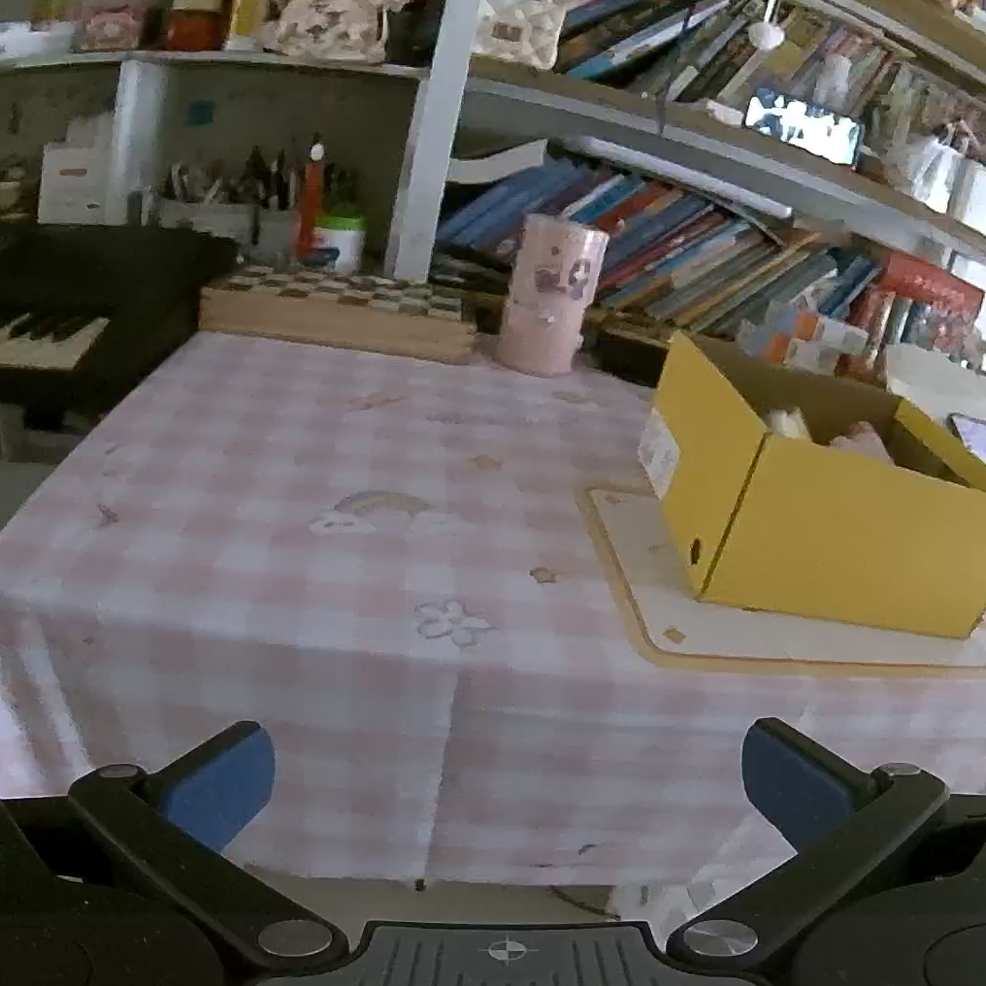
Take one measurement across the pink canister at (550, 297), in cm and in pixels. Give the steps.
Physical size ≈ 8.2 cm
Endpoints: (510, 287), (586, 307)
Size in pixels = sqrt((586 - 510)^2 + (307 - 287)^2) = 79 px
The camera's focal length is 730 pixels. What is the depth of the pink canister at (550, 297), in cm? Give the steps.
Depth = focal length * physical size / size in pixels = 730 * 8.2 / 79 = 75.8 cm
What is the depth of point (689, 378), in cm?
52.4
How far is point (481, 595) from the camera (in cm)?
40.3
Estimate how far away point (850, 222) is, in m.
0.998
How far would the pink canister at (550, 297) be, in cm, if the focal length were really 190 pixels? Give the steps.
Depth = focal length * physical size / size in pixels = 190 * 8.2 / 79 = 19.7 cm
